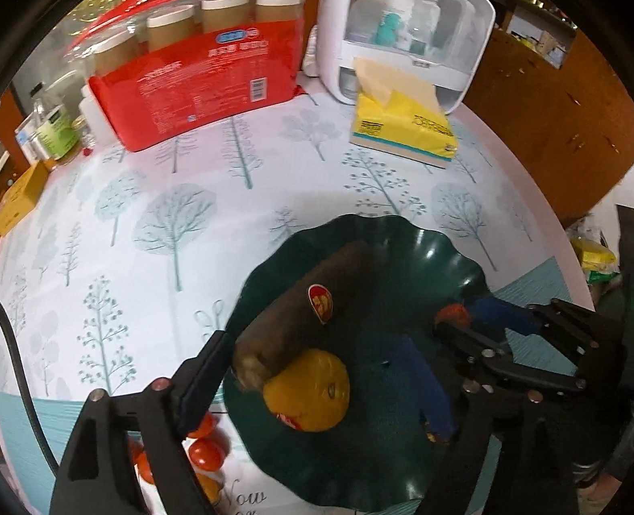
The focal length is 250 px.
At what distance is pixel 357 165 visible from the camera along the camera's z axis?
27.5 centimetres

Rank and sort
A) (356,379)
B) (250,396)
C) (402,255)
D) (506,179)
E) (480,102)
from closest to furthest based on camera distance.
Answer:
(250,396)
(356,379)
(402,255)
(506,179)
(480,102)

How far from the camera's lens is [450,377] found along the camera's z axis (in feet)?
0.253

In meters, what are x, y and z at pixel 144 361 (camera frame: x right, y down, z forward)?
(-0.147, 0.086, 0.160)

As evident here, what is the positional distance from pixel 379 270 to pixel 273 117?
0.854 ft

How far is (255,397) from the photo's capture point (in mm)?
144

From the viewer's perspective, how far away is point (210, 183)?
247mm

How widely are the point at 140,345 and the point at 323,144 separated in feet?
0.968

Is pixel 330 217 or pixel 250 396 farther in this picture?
pixel 330 217

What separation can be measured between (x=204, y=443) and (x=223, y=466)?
3.2 cm

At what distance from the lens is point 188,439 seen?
13.7cm

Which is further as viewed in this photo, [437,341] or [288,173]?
[288,173]

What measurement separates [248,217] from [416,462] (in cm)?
26.5

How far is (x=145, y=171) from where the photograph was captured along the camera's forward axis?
25.2 centimetres

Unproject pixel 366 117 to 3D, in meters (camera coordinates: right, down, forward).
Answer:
(0.059, -0.164, 0.253)

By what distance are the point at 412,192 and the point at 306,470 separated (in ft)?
0.940

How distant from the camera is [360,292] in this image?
197mm

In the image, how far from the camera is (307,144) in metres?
0.284

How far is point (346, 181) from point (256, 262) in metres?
0.132

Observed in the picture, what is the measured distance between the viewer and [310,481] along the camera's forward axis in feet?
0.386

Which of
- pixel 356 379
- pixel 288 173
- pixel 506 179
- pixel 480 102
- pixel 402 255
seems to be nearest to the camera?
pixel 356 379

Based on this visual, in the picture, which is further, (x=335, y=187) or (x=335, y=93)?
(x=335, y=93)

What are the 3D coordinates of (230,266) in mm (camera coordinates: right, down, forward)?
(-75, 7, 206)
